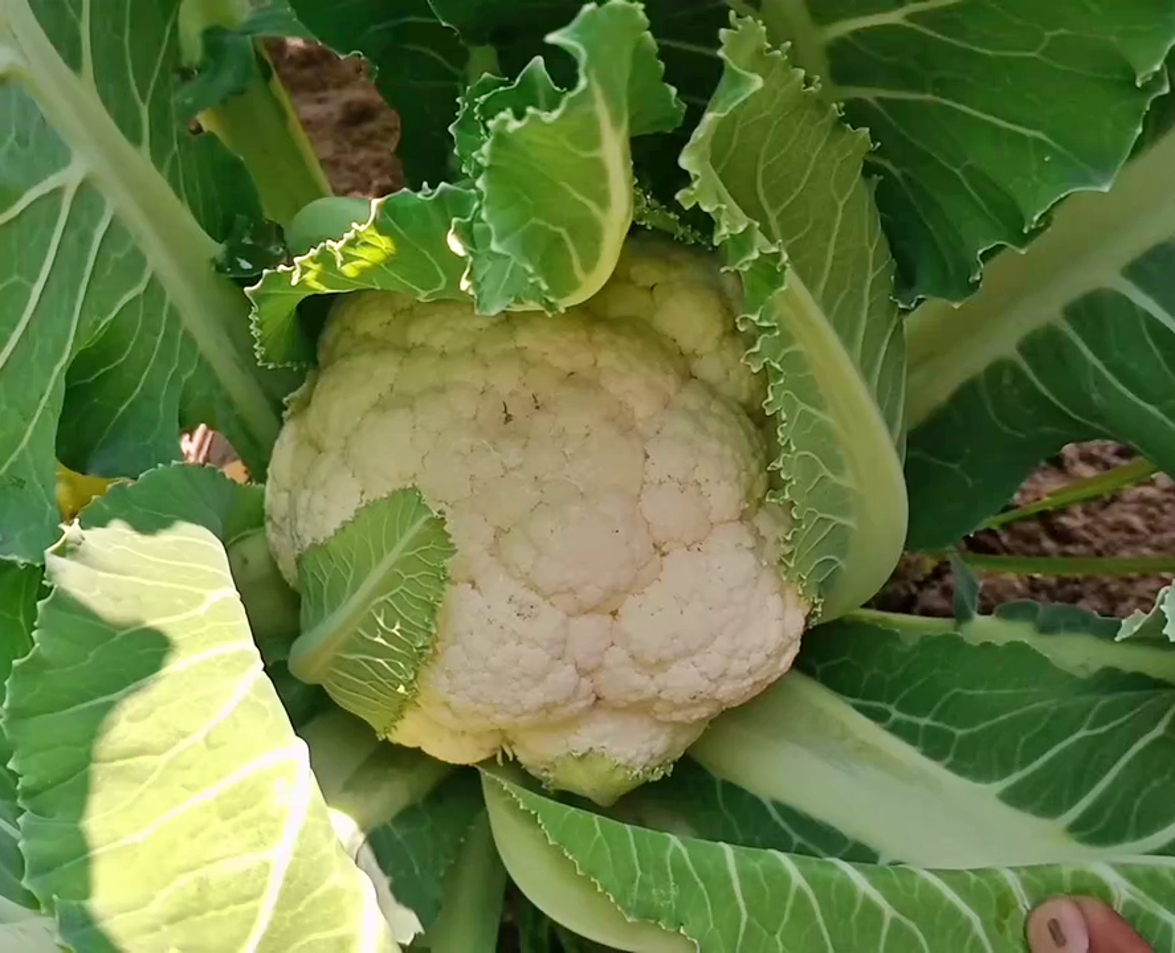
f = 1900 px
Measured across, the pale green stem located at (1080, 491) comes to 0.008 metres.
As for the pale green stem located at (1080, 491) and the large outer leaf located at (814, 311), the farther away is the pale green stem.
